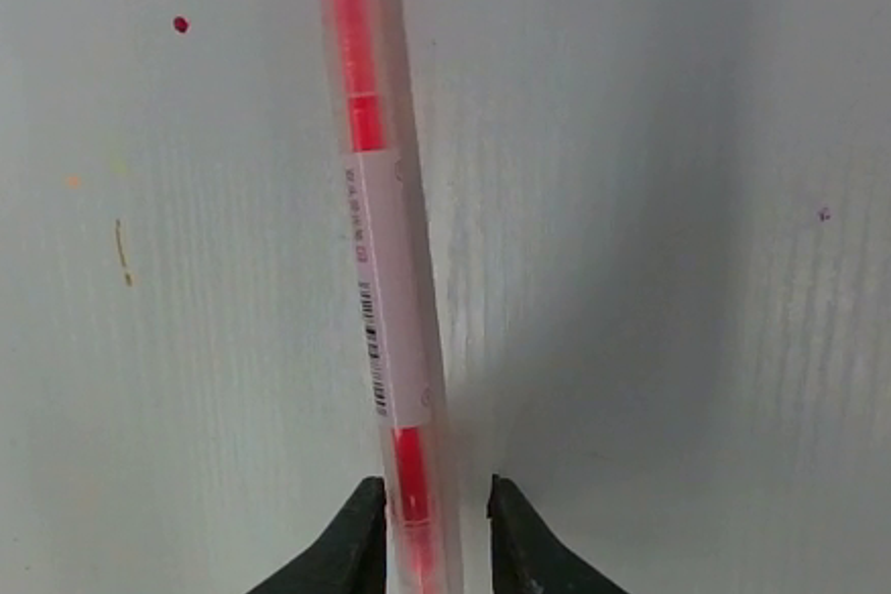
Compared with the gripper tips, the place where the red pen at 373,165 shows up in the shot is higher.
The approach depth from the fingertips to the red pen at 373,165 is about 3.8 cm.
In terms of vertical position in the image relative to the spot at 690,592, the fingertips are further up.
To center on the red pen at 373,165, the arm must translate left.
